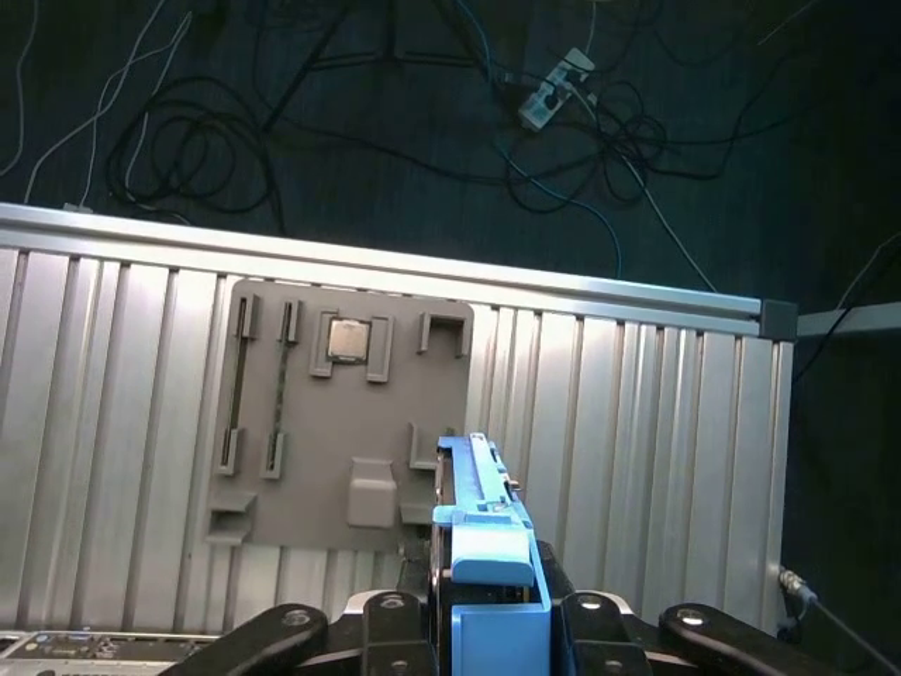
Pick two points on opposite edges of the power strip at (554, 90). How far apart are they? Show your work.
Real size ~ 24.2 cm
Edges: (524, 126), (585, 56)
Apparent size = sqrt((585 - 524)**2 + (126 - 56)**2) = 93 px
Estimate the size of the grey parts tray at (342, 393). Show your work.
Real size ~ 21.6 cm
Edges: (327, 547), (352, 292)
Apparent size = sqrt((352 - 327)**2 + (547 - 292)**2) = 256 px
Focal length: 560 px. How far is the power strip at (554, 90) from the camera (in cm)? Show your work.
Depth = focal length * real size / apparent size = 560 * 24.2 / 93 = 145.7 cm
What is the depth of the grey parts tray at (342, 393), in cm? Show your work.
Depth = focal length * real size / apparent size = 560 * 21.6 / 256 = 47.2 cm
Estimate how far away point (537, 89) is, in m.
1.374
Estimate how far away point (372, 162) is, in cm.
132.3
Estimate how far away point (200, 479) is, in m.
0.464
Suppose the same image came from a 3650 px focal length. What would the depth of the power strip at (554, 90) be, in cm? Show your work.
Depth = focal length * real size / apparent size = 3650 * 24.2 / 93 = 949.8 cm
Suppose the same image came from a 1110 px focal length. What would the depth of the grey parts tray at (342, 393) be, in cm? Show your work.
Depth = focal length * real size / apparent size = 1110 * 21.6 / 256 = 93.7 cm
